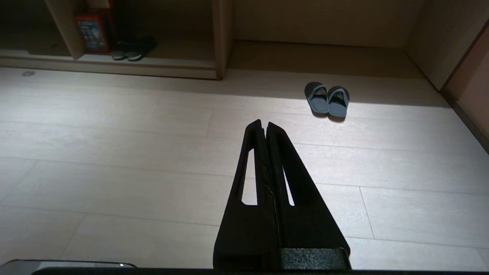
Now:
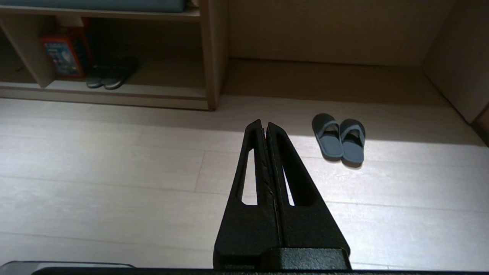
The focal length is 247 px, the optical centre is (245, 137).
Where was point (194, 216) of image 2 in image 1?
[206, 153]
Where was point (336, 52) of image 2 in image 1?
[328, 34]
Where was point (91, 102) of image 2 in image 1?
[115, 73]
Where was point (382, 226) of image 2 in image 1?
[358, 161]
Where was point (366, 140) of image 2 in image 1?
[349, 102]
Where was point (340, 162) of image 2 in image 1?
[326, 117]
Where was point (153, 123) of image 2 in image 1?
[169, 89]
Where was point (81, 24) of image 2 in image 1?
[107, 6]
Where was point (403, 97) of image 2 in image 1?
[384, 71]
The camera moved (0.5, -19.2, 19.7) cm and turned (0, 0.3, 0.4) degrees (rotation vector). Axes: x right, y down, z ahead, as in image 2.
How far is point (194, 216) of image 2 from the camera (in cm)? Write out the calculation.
Same point in image 1: (206, 153)
Lens distortion: small
Corrected for the turn = (206, 153) rotated by (0, -0.3, -0.4) degrees = (205, 153)
Disparity in y = 153 - 216 = -63 px
Pixels from centre = 153 - 137 = 16 px
Depth = (focal length × move down - pixels from centre × move ahead) / disparity = (247 × (-19.2) - 16 × 19.7) / (-63) = (-4742.4 - 315.2) / (-63) = -5057.6 / (-63) = 80.3 cm
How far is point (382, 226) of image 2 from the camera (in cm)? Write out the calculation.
Same point in image 1: (358, 161)
Lens distortion: small
Corrected for the turn = (358, 161) rotated by (0, -0.3, -0.4) degrees = (357, 160)
Disparity in y = 160 - 226 = -66 px
Pixels from centre = 160 - 137 = 23 px
Depth = (focal length × move down - pixels from centre × move ahead) / disparity = (247 × (-19.2) - 23 × 19.7) / (-66) = (-4742.4 - 453.1) / (-66) = -5195.5 / (-66) = 78.7 cm
